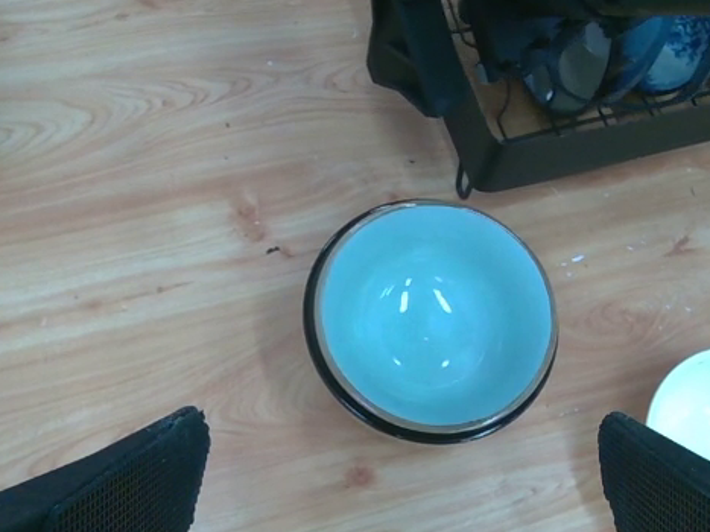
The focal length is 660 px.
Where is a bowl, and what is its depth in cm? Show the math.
Pixel: (431, 316)
Opposite edges: (304, 322), (555, 322)
Size in the image = 555 - 304 = 251 px
Physical size: about 12.5 cm
Depth = focal length * physical size / size in the image = 660 * 12.5 / 251 = 32.9 cm
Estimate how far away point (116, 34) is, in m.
0.430
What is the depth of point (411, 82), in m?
0.321
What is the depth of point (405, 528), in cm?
36.1
